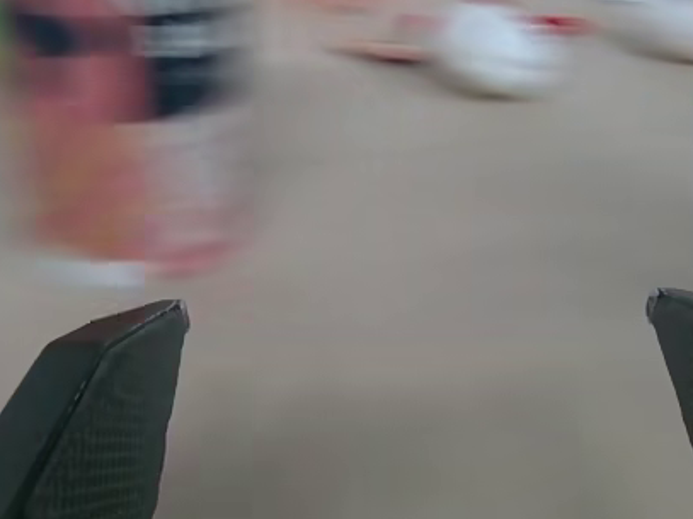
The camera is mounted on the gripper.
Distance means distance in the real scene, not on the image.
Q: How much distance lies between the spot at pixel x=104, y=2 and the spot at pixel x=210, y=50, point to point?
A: 3.0 cm
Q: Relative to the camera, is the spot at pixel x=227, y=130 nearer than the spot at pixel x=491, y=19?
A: Yep
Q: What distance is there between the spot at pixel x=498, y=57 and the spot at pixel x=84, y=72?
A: 24.7 cm
